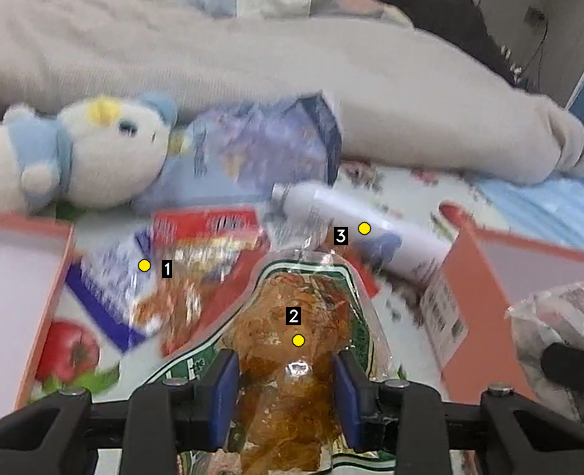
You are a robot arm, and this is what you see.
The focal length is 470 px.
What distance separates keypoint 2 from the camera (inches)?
5.9
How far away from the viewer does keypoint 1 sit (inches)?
16.1
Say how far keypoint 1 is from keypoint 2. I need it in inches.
11.5
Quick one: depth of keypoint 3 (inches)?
20.2
